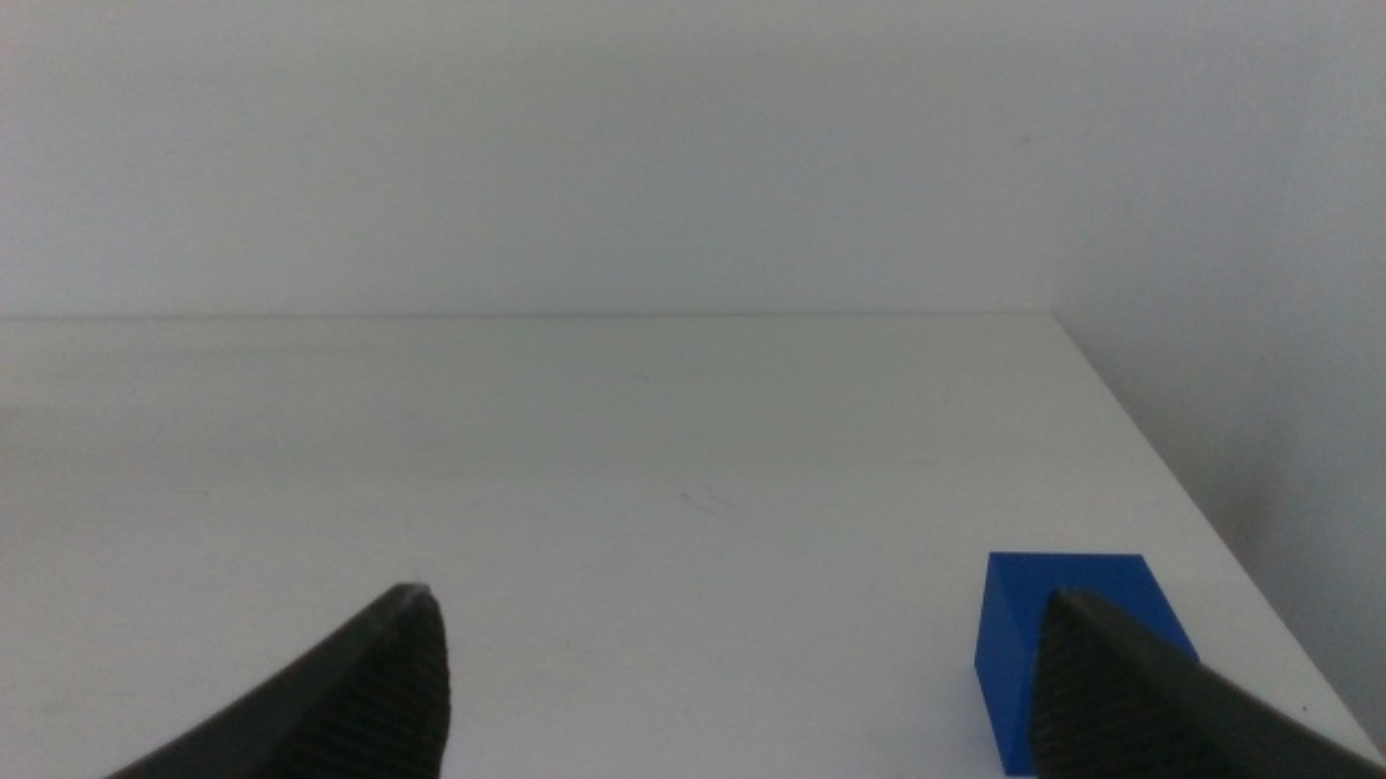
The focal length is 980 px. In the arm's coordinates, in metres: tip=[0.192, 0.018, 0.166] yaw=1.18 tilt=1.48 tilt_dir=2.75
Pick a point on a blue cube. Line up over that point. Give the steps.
Blue cube: at (1014, 628)
Where the gripper would land: below the picture
Error right in the picture ≈ 0.092 m
Error up in the picture ≈ 0.148 m
Picture right, in the arm's axes = (cos(yaw), sin(yaw)) = (cos(1.18), sin(1.18)) = (0.381, 0.925)
Picture up, in the arm's axes = (-sin(yaw), cos(yaw)) = (-0.925, 0.381)
Move = error right × picture right + error up × picture up = 0.092 × (0.381, 0.925) + 0.148 × (-0.925, 0.381) = (-0.102, 0.141) m
Goal = tip + move = (0.192, 0.018) + (-0.102, 0.141) = (0.090, 0.159) m
Length of the move = √((-0.102)² + 0.141²) = 0.174 m
Lined up already (within 0.02 m)? 0.174 ≥ 0.02, so no
